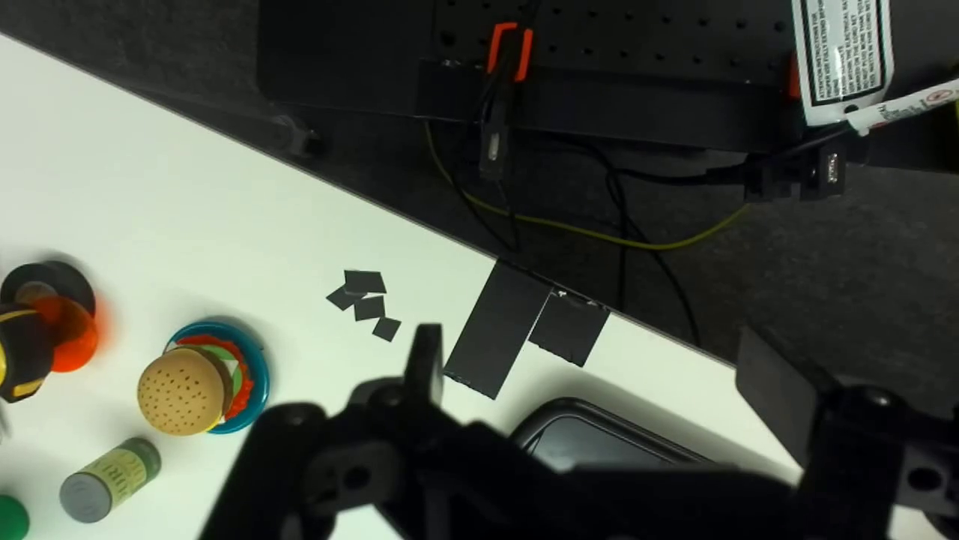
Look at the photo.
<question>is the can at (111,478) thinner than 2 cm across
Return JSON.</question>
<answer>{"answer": false}</answer>
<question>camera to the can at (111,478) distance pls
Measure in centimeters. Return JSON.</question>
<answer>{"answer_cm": 44.2}</answer>
